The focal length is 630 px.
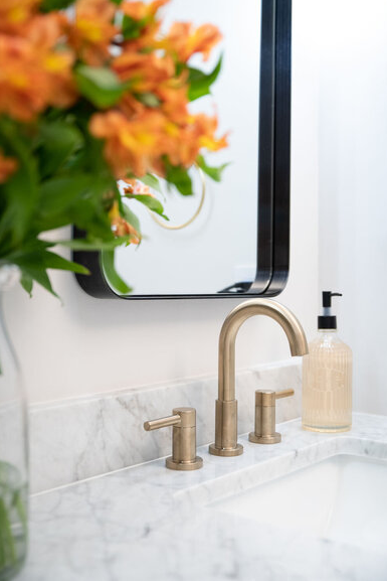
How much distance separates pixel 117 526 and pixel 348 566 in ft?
0.77

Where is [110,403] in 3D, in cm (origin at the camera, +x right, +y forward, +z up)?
(-11, 83, -15)

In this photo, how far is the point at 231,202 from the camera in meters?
1.08

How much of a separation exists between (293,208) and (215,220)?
273 millimetres

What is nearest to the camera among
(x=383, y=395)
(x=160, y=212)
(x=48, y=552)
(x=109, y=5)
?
(x=109, y=5)

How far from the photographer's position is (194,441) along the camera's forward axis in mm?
861

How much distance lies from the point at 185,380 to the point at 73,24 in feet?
2.12

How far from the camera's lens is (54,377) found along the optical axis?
0.79 metres

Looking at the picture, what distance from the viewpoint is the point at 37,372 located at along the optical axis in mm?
774

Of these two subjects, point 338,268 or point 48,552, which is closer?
point 48,552

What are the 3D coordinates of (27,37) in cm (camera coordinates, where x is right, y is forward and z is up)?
(-10, 37, 15)

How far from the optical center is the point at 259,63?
115cm

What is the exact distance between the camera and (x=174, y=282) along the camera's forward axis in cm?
95

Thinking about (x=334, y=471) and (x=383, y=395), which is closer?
(x=334, y=471)

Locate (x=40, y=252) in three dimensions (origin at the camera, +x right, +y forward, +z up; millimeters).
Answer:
(-133, 548, 33)

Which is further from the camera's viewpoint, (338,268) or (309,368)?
(338,268)

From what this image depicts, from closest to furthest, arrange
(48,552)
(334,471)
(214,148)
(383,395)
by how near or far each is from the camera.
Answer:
(214,148), (48,552), (334,471), (383,395)

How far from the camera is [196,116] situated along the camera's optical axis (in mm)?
470

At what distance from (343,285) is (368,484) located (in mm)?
457

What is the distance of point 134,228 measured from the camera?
67 centimetres

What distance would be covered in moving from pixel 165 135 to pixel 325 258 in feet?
3.18

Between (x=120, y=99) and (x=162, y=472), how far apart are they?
0.55 meters

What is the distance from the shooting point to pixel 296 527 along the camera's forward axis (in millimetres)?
898
